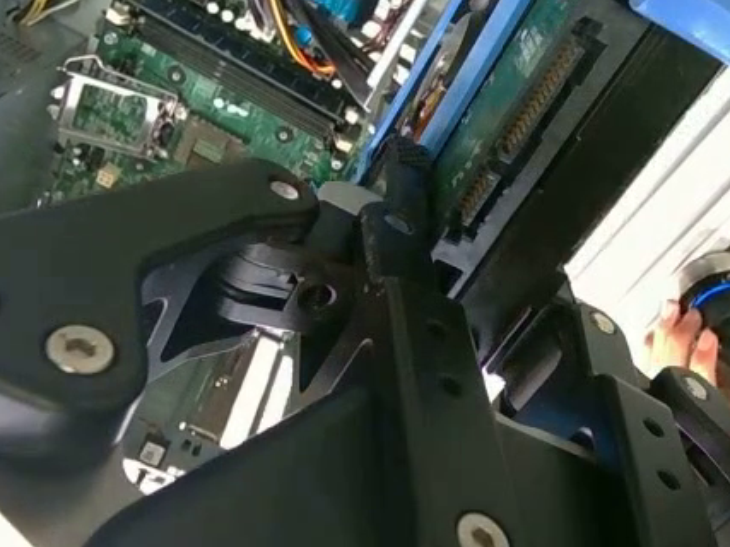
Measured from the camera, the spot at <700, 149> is 425 mm away.
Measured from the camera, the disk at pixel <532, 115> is 115 mm away.
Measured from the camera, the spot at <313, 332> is 112 mm away.
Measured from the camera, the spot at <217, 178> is 105 mm away.
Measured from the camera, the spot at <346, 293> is 114 mm away.
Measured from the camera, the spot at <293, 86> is 393 mm away.
